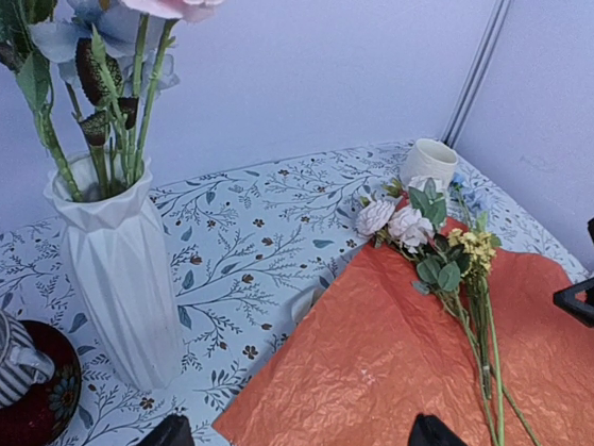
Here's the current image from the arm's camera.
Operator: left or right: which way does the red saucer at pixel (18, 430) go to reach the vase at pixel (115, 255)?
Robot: Right.
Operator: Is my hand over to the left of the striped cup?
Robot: No.
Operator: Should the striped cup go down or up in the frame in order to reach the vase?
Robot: Up.
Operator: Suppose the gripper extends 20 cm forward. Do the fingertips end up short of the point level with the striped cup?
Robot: No.
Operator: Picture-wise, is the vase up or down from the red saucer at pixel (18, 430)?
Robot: Up.
